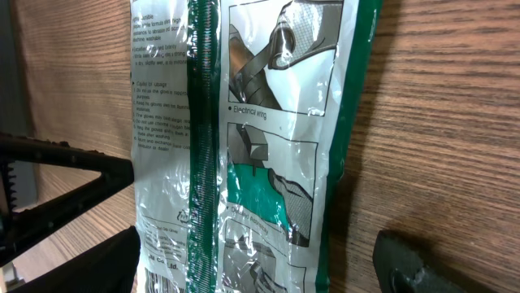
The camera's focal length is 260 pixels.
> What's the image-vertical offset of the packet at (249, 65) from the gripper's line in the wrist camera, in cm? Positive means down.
-5.8
